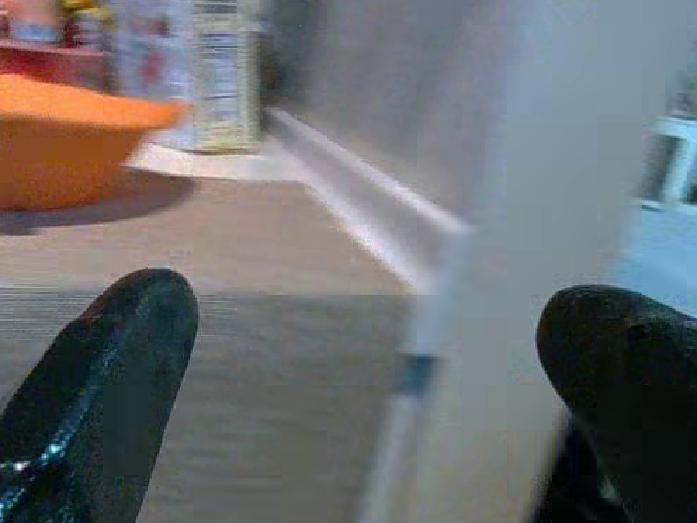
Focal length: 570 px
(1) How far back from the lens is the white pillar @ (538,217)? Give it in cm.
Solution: Roughly 28.6 cm.
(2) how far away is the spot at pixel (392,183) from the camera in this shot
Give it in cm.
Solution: Roughly 37.0 cm.
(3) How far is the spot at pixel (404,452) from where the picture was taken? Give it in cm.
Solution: Roughly 33.4 cm.
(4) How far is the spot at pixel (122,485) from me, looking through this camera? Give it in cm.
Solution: Roughly 6.9 cm.
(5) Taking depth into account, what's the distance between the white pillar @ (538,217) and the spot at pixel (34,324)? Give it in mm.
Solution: Roughly 239 mm.
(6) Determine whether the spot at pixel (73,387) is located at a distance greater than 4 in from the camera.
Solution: No.
